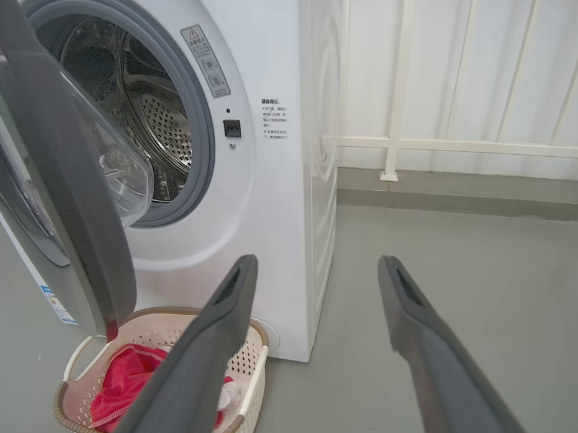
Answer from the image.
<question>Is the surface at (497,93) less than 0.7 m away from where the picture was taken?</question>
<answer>nope</answer>
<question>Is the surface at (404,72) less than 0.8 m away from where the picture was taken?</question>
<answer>nope</answer>
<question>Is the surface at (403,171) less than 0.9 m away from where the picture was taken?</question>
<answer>nope</answer>
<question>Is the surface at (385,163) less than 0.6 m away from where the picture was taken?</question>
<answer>nope</answer>
